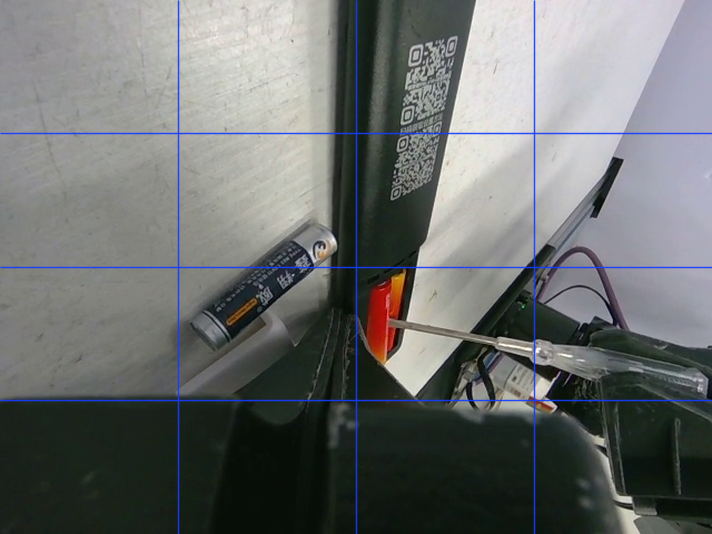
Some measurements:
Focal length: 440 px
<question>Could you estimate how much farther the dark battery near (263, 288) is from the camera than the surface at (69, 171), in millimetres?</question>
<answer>40 mm farther.</answer>
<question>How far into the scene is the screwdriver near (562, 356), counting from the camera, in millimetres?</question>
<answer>That's 172 mm.</answer>
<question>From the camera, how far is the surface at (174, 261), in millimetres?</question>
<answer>91 mm from the camera.</answer>
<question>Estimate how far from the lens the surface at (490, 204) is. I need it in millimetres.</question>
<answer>239 mm.</answer>
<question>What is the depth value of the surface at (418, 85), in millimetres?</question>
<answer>Looks like 107 mm.</answer>
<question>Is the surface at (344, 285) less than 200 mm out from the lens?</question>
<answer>yes</answer>
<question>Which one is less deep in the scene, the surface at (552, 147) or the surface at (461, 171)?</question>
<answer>Should be the surface at (461, 171).</answer>
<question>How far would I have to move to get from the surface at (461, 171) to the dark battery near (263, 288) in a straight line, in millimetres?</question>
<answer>Straight line: 116 mm.</answer>
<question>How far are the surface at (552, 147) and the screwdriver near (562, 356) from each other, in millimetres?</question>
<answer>Around 168 mm, point to point.</answer>
